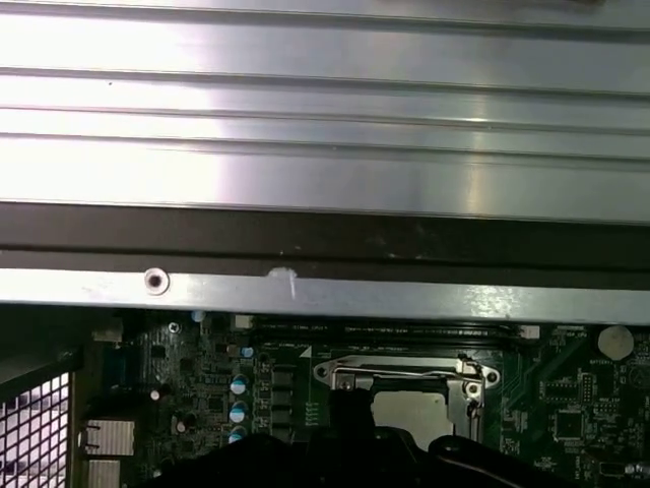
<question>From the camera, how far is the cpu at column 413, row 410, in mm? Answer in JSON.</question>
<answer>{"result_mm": 215}</answer>
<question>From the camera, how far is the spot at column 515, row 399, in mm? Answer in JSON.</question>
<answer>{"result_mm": 224}</answer>
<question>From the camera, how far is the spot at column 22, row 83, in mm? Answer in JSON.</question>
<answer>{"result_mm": 238}</answer>
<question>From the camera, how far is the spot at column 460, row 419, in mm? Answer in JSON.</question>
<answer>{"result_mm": 217}</answer>
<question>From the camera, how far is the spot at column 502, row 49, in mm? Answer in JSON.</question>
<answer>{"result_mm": 245}</answer>
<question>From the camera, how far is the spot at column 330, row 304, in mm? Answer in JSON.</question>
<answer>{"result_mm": 74}</answer>
